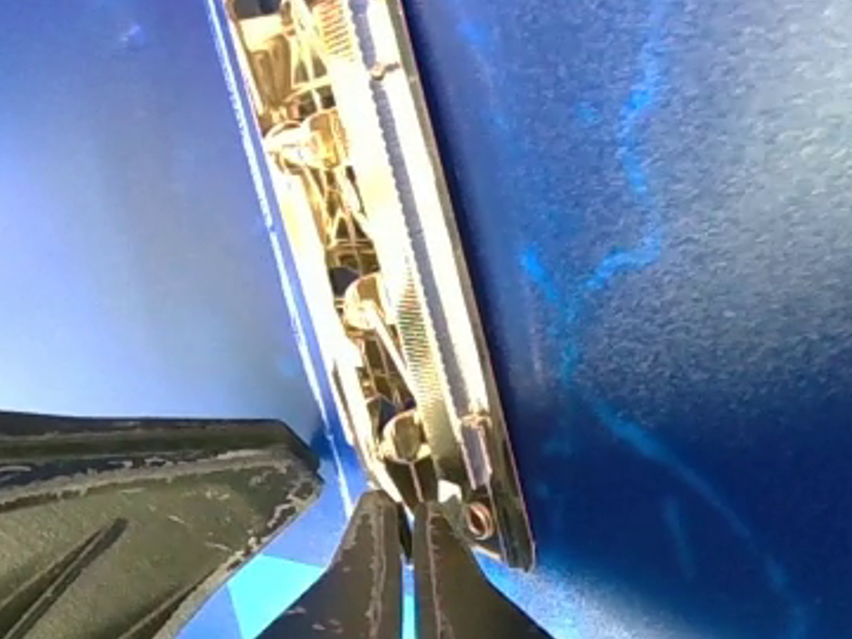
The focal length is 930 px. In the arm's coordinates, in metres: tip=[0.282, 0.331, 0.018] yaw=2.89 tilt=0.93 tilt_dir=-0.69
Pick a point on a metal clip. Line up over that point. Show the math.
Metal clip: at (368, 228)
Going straight down, the gripper lands at: (447, 506)
Gap right in the picture ≈ -0.011 m
Gap up in the picture ≈ 0.047 m
Picture right, in the arm's axes = (cos(yaw), sin(yaw)) = (cos(2.89), sin(2.89)) = (-0.969, 0.249)
Picture up, in the arm's axes = (-sin(yaw), cos(yaw)) = (-0.249, -0.969)
Move = gap right · picture right + gap up · picture up = -0.011 · (-0.969, 0.249) + 0.047 · (-0.249, -0.969) = (-0.001, -0.048) m
New position = tip + move = (0.282, 0.331) + (-0.001, -0.048) = (0.281, 0.283) m
Distance to move = √((-0.001)² + (-0.048)²) = 0.048 m
Lined up to begin with (within 0.02 m)? 0.048 ≥ 0.02, so no
